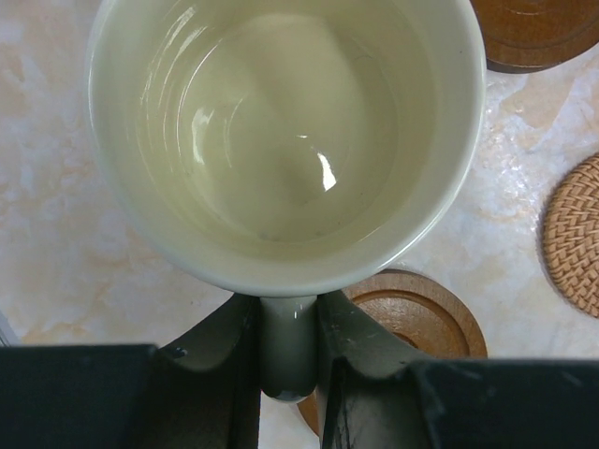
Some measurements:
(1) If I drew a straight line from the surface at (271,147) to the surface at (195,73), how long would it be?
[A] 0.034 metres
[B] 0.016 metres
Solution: A
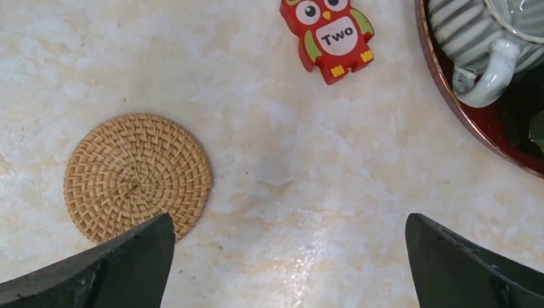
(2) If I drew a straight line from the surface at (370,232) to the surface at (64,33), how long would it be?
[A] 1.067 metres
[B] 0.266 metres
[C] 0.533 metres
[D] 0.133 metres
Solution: B
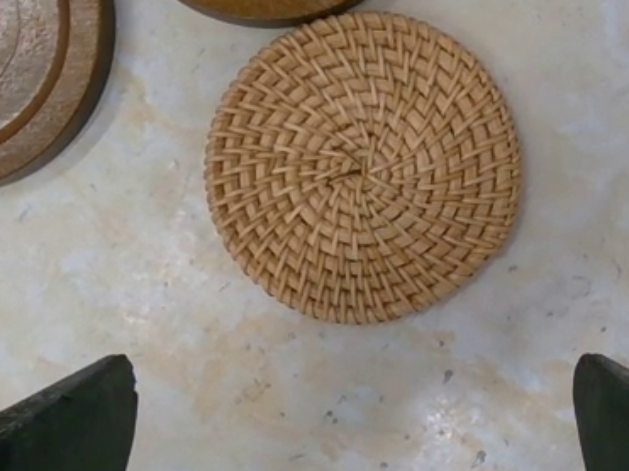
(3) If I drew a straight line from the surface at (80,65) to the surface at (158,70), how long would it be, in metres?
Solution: 0.024 metres
